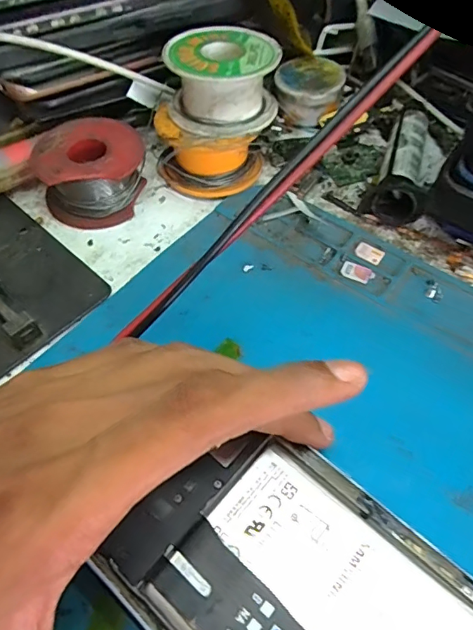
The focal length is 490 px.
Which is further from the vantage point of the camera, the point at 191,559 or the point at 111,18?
the point at 111,18

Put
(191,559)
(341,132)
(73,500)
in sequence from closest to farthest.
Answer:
(73,500), (191,559), (341,132)

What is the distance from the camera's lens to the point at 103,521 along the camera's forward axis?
10.8 cm

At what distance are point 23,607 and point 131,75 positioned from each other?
9.54 inches

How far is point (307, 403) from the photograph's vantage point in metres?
0.119

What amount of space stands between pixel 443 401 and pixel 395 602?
0.074 metres

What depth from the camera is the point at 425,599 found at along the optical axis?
14.1cm

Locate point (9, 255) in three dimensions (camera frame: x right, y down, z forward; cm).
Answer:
(-10.3, -2.7, 22.2)

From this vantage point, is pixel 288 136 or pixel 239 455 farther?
pixel 288 136

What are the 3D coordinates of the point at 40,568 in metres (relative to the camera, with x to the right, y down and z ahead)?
(-0.042, 0.055, 0.105)

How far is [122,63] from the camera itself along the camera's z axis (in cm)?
25.8

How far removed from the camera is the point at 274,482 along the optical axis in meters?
0.159

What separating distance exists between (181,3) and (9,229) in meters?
0.153

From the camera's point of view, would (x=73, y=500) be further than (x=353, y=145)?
No

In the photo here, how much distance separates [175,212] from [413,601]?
188 mm

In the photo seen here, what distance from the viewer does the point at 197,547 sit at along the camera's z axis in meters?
0.148

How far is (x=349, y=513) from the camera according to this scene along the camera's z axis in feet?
0.506

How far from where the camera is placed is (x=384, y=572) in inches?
5.71

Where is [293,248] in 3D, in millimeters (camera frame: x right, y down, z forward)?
(27, -31, 229)

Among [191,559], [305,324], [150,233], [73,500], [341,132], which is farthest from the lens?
[150,233]

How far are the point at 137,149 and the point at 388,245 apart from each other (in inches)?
4.99

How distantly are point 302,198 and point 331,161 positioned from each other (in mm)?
33

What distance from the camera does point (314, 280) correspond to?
0.717 feet
